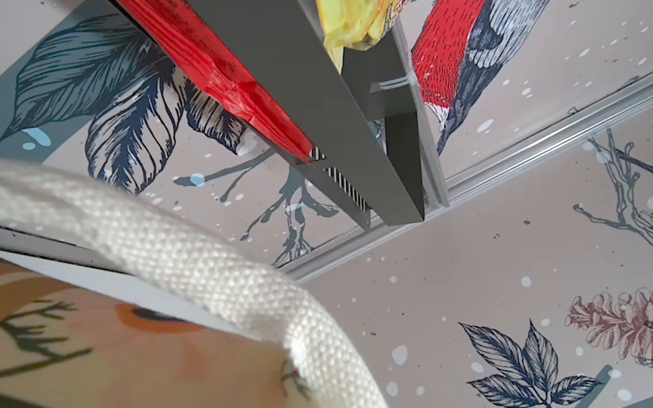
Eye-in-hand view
> Tell me whether point (448, 61) is closer to the camera than point (612, 130). (yes/no)
Yes
> Give the depth of point (289, 119) relative to the camera. Report lengths in meters.
I'd estimate 0.249 m.
> Could you check which is nearer to the camera, point (467, 384) or point (207, 30)?
Point (207, 30) is nearer the lens.
> What's the depth of point (143, 141) in this frame? Report lengths in meters.
0.482 m from the camera.
> Length of the straight line joining point (467, 384) and point (289, 119)? Report lengths in meters.
They're about 0.702 m apart.
> does point (304, 113) sit further than 0.4 m away from the lens
(yes/no)
No
> what is distance between point (612, 130) and point (448, 61)
Report lengths in meters.
About 0.432 m apart.
